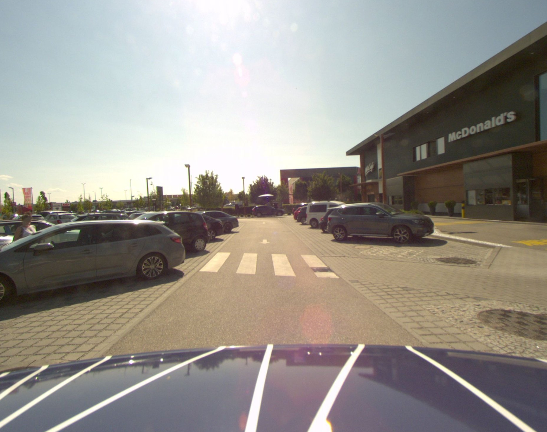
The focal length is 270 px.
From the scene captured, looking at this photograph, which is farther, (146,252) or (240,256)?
(240,256)

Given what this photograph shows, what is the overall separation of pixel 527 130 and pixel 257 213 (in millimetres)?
28106

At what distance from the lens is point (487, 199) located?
17668 mm

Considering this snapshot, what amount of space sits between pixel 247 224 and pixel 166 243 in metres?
18.9

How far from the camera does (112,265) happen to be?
5668 mm

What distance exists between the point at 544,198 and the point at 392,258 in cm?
1230

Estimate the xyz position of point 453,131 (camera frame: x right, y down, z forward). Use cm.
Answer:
(1393, -659, 2089)

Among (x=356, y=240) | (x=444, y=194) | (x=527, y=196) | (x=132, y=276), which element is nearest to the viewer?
(x=132, y=276)

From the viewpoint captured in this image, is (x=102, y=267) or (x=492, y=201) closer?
(x=102, y=267)

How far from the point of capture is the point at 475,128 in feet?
60.6

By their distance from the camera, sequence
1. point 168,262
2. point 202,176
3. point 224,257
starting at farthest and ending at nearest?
point 202,176
point 224,257
point 168,262

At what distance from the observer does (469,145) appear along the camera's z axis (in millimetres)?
19260

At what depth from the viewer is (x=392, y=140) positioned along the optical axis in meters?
30.6

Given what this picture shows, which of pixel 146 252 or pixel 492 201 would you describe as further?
pixel 492 201

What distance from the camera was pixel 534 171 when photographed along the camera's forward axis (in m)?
14.9

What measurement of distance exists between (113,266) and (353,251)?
25.7 ft

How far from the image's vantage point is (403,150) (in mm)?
28423

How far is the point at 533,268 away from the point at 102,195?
52.8 metres

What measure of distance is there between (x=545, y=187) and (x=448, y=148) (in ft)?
27.0

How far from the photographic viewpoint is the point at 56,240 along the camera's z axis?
5.19 meters

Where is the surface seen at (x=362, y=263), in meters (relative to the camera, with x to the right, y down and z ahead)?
(2.60, 1.36, 7.91)

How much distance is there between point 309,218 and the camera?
19101mm

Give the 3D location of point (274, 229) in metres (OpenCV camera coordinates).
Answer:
(0.06, 0.99, 19.82)
